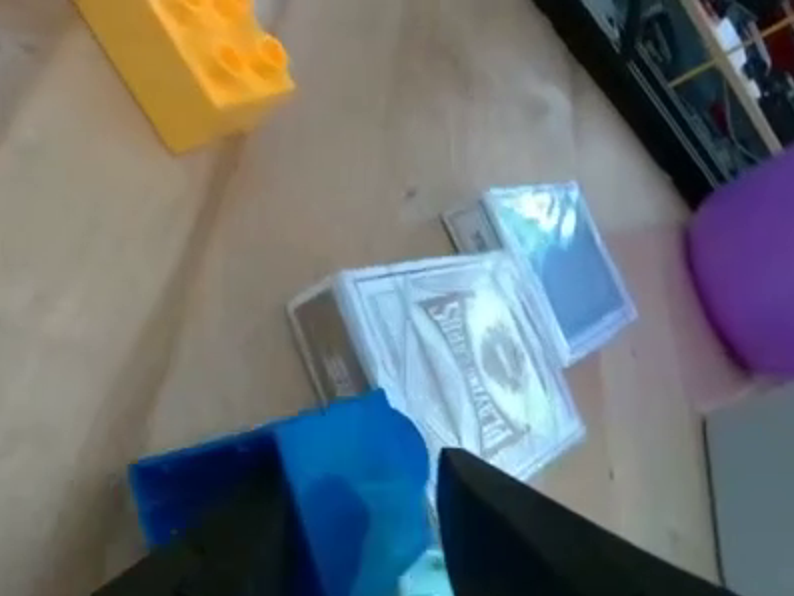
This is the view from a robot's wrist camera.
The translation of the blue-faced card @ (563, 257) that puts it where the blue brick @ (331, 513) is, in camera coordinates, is 0.092 meters left, 0.060 meters down and 0.147 meters back.
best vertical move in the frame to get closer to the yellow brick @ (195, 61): up
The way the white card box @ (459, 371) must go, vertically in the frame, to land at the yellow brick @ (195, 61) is up.
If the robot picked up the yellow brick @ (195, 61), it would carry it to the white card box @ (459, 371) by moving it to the right in the frame.
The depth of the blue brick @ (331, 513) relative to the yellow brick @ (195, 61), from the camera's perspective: closer.
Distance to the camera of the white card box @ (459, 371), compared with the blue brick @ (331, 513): farther.
